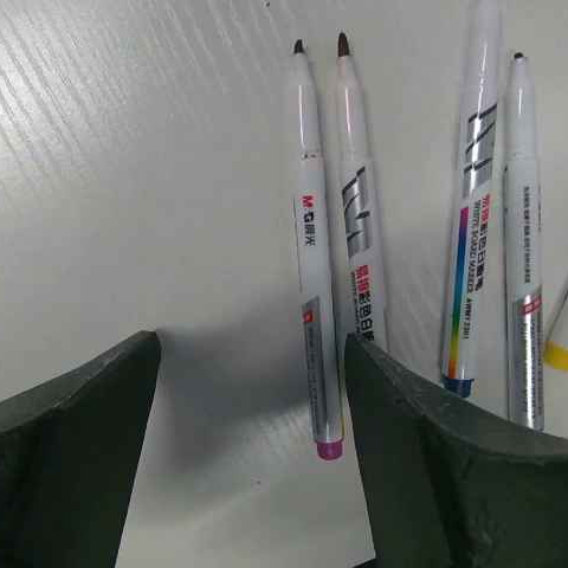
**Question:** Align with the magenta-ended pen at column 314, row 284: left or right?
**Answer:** Right, as far as I can tell.

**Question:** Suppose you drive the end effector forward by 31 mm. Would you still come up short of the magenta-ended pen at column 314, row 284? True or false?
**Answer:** False.

